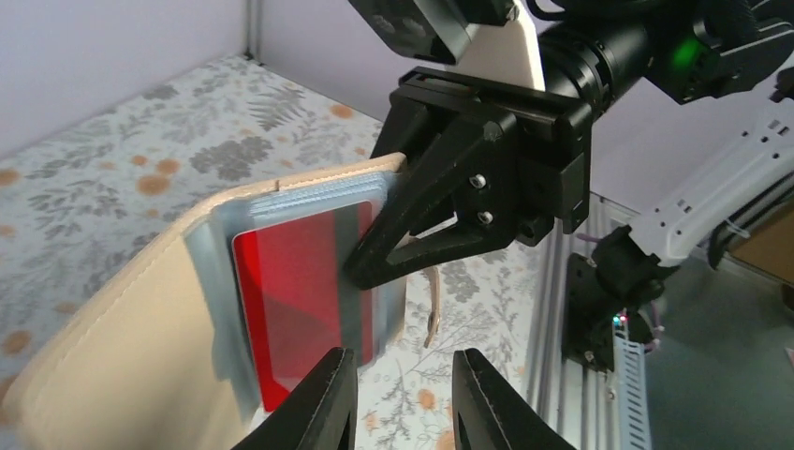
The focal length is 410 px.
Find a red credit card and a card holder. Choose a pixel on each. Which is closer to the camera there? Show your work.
Red credit card: at (307, 309), depth ≈ 16.0 cm
Card holder: at (139, 380), depth ≈ 10.7 cm
Depths: 10.7 < 16.0
Closer: card holder
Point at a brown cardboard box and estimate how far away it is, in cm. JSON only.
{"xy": [765, 250], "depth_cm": 75.3}
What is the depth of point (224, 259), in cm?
13.5
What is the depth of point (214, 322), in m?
0.137
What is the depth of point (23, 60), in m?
0.484
